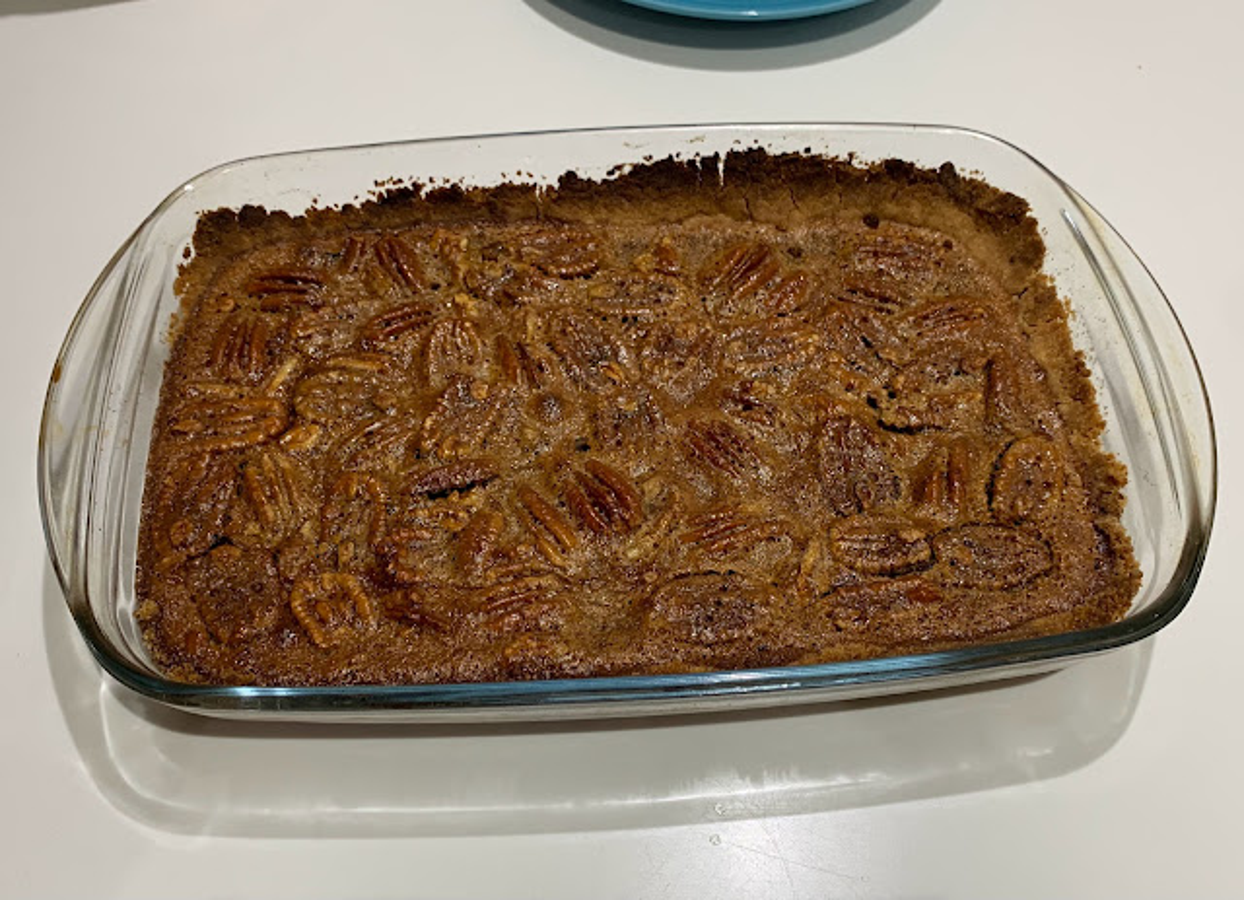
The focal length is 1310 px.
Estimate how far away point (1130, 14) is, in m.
0.582
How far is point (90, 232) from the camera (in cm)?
51.4
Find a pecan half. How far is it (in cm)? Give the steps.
Position in the image: (881, 547)
Edge pixels: (830, 541), (932, 553)
Size in pixels = √((932 - 830)² + (553 - 541)²) = 103 px
Physical size ≈ 3.1 cm
Distance from the camera = focal length × physical size / size in pixels = 1310 × 3.1 / 103 = 39.4 cm
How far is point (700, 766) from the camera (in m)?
0.398
